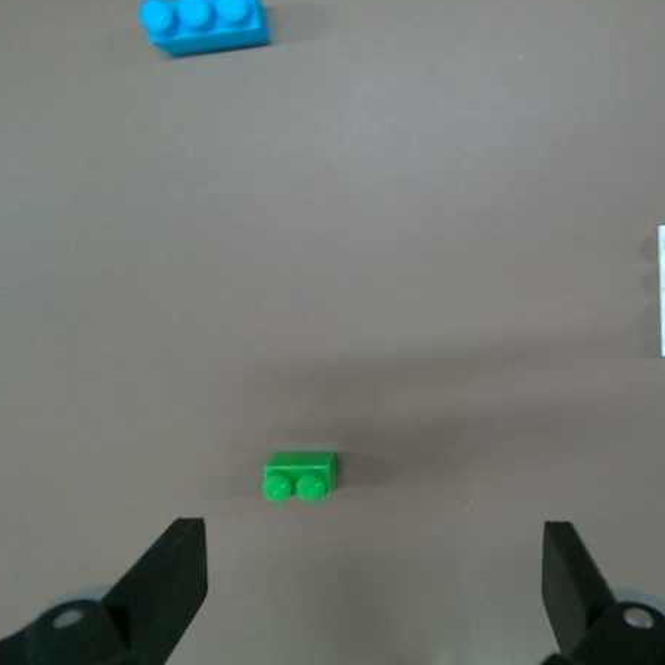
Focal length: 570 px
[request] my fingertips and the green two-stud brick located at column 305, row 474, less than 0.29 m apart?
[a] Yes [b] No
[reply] b
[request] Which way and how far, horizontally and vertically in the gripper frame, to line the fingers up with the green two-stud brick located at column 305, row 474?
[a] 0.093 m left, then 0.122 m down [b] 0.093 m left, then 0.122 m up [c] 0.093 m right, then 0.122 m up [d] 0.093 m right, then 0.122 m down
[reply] a
